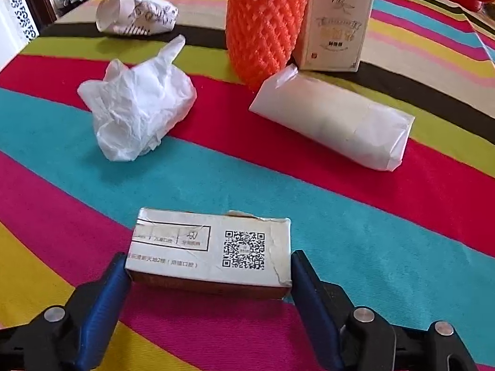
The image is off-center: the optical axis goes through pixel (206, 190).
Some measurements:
With the camera at the origin and axes x forward, y left, z up, what are the coordinates of the QR code in centimeters?

11.3, -1.4, -2.6

What are the camera-frame x, y, z coordinates of the crumpled white tissue, in centimeters? The axes are x forward, y left, z up.

14.8, 3.9, 3.9

Where in 3D space is the tipped paper cup, relative to the camera? Use the camera axes x forward, y left, z up and give the answer in centimeters.

24.7, 7.3, 17.2

